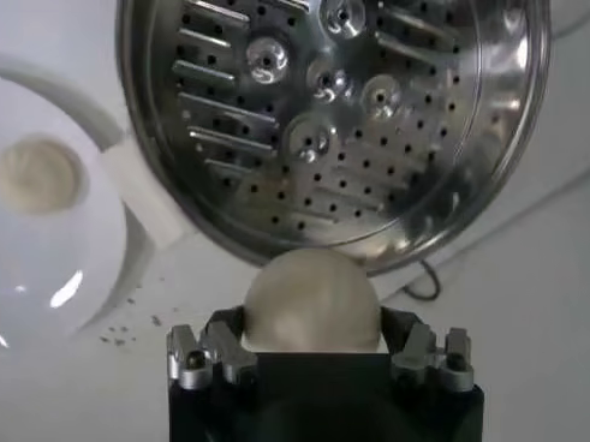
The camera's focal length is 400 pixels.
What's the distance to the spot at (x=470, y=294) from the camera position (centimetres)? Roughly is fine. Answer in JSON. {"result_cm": 58}
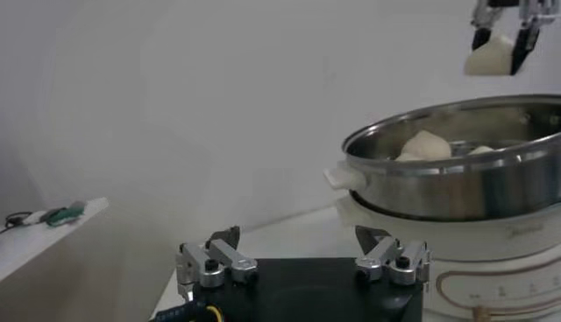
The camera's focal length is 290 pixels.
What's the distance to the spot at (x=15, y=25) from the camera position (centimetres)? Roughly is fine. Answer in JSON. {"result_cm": 64}
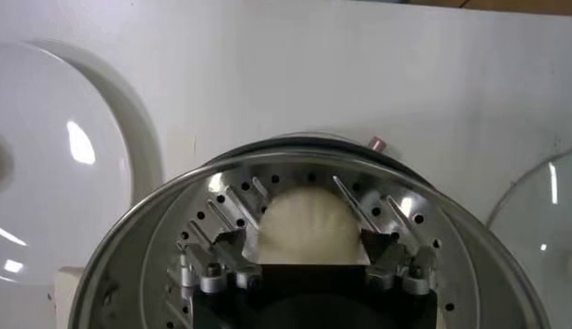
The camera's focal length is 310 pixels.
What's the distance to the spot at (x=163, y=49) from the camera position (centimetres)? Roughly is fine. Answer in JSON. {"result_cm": 38}
